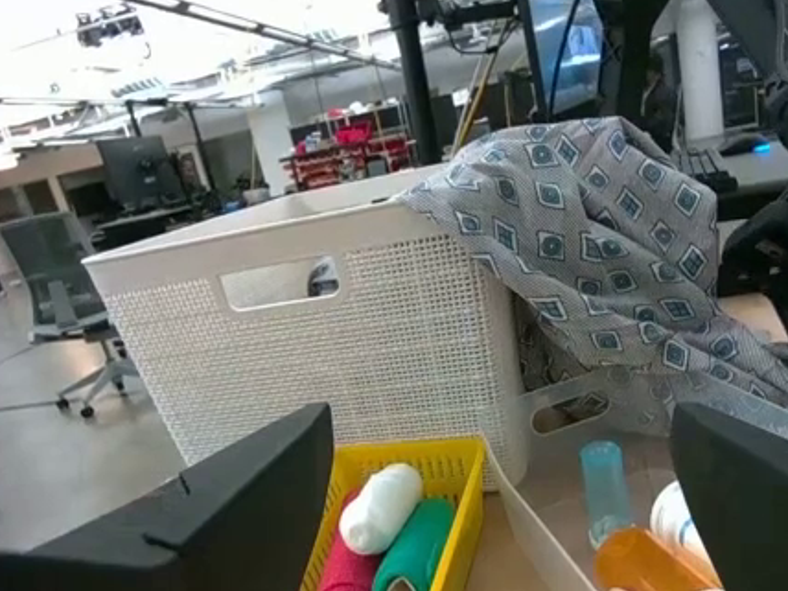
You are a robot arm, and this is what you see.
1. would 20 cm of forward travel leave the gripper short of the yellow tray seen at (448,459)
True or false?
true
2. What is the two-direction offset between the gripper axis and the yellow tray seen at (448,459)?
1.3 cm left, then 16.7 cm down
